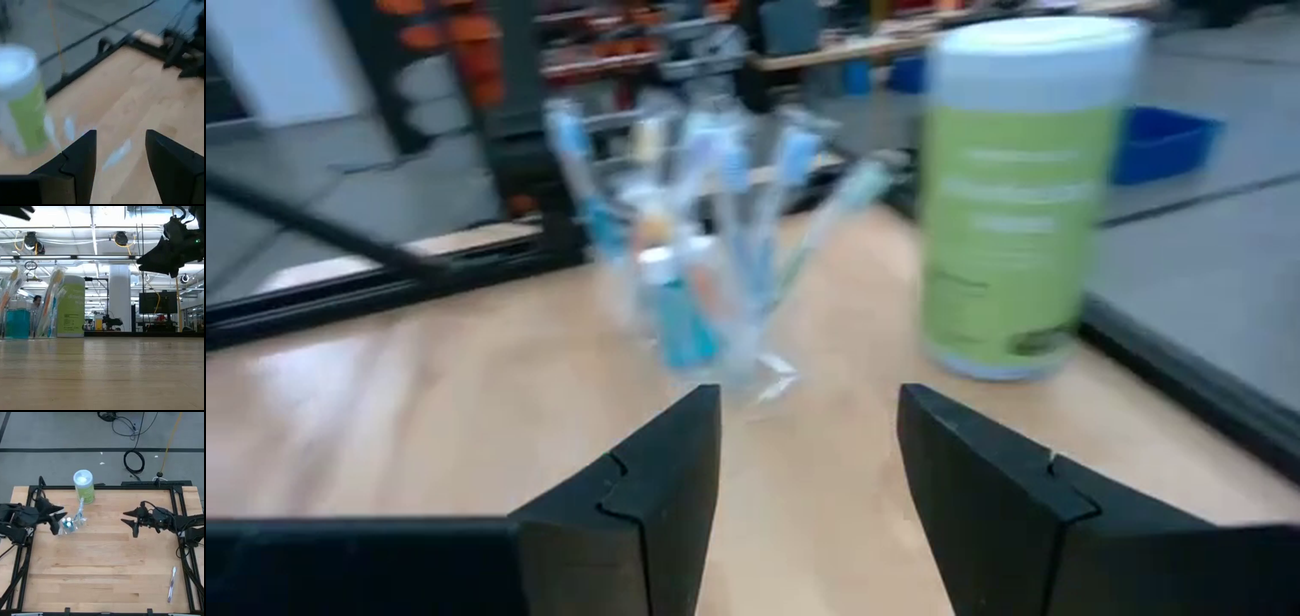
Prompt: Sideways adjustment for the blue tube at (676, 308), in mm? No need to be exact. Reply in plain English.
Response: Roughly 66 mm to the left.

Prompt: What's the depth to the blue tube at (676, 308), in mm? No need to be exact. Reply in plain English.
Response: It's 385 mm away.

